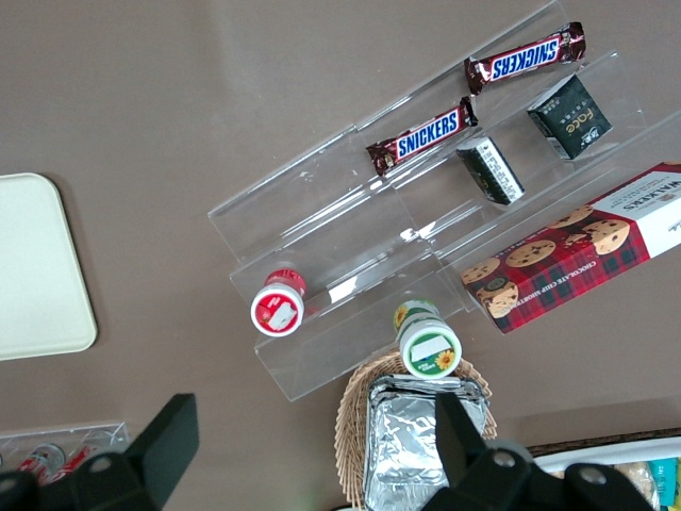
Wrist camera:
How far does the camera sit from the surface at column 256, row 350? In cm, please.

~51.8 centimeters

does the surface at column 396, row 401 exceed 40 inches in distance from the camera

no

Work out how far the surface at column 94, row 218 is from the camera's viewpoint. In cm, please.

~57.1 centimeters

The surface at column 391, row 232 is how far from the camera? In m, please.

~0.578 meters

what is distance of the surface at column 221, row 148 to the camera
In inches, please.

~21.8 inches

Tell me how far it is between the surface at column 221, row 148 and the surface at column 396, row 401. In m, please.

~0.406 meters

